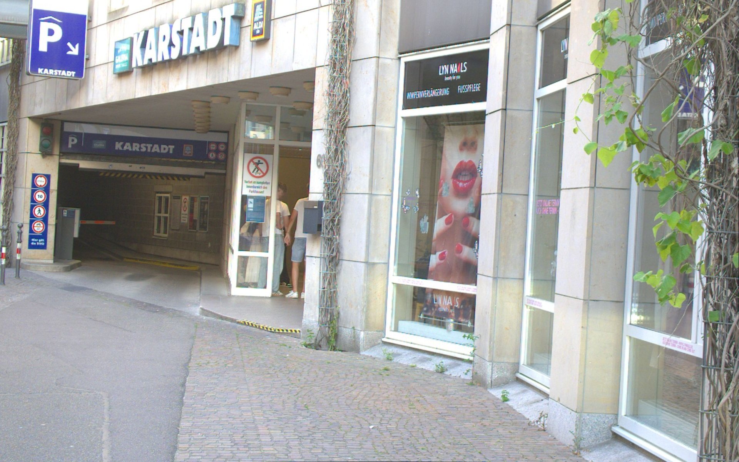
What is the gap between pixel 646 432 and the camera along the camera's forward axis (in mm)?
8320

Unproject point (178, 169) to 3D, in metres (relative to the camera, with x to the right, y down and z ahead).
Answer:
(-4.14, -1.24, 28.92)

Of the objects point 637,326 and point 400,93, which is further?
point 400,93

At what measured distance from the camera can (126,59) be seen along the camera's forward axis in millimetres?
22669

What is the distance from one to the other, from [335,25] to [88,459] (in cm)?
836

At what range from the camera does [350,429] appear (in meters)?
9.43

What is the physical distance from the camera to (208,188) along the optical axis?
33072 millimetres

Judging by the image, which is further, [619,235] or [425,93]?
[425,93]

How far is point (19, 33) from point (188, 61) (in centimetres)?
857

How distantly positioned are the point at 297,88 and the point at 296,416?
8.94 meters

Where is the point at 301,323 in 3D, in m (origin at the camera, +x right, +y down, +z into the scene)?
(-0.85, 1.26, 17.08)

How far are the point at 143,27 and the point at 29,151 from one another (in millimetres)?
7674

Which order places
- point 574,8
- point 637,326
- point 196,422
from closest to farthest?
point 637,326 → point 196,422 → point 574,8

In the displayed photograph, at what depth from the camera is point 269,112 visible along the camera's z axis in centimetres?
2115

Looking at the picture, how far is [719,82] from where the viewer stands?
587 centimetres

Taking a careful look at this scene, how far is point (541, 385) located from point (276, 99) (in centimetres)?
987

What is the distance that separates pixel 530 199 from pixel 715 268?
5.88 metres

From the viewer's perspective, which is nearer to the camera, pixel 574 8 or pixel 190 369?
pixel 574 8

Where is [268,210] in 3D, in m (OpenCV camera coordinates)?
(-1.58, -0.26, 21.21)

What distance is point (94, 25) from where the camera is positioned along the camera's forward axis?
24.0 meters

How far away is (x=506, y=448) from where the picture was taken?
29.5 feet

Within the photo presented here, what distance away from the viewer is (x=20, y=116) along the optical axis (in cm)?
2849

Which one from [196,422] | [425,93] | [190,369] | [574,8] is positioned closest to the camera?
[196,422]
